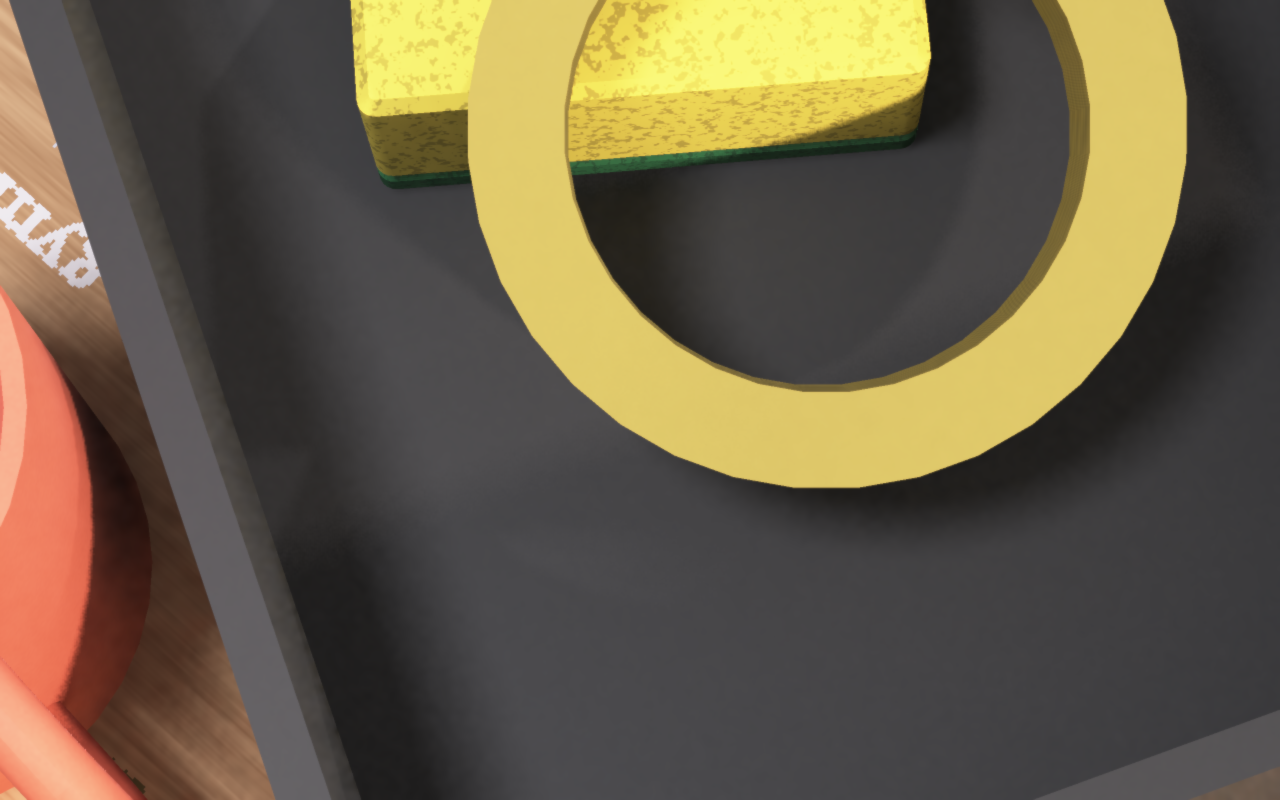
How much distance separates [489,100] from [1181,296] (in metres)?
0.124

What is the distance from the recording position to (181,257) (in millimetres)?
546

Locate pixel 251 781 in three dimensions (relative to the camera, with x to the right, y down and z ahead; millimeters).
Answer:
(-61, 60, 528)

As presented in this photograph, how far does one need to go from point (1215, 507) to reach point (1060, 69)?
76mm

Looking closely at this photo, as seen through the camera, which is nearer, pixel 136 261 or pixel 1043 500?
pixel 136 261

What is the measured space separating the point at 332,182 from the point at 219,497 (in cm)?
9.9

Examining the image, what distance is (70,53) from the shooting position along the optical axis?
0.479 metres

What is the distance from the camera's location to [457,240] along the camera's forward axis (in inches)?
21.50

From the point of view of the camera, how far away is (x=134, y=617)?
526 millimetres

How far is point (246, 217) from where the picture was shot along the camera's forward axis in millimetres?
548

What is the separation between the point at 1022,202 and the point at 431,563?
111 millimetres

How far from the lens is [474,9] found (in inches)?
20.24

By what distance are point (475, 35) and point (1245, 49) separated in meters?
0.129

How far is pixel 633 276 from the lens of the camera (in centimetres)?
54.4

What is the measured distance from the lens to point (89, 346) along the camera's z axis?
1.792ft

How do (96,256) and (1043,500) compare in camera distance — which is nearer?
(96,256)

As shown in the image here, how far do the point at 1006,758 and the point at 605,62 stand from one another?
12.4cm

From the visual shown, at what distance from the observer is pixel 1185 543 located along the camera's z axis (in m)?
0.532

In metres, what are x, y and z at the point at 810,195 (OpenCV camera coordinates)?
(0.028, -0.033, 0.547)

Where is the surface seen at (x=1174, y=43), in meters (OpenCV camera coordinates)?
(0.077, -0.051, 0.487)
